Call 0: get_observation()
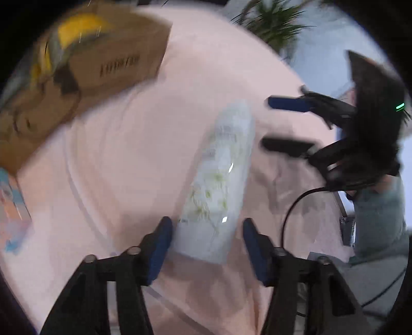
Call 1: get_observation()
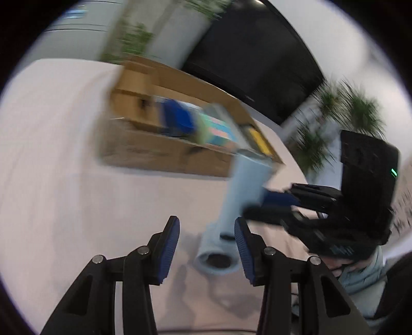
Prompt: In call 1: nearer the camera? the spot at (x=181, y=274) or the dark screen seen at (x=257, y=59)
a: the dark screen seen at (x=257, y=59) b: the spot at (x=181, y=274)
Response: b

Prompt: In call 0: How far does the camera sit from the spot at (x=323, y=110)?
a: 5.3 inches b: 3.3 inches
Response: a

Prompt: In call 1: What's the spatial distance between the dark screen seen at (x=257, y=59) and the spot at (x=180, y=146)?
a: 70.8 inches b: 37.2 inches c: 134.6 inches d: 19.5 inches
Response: b

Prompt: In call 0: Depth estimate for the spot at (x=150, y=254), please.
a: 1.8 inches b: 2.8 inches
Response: b

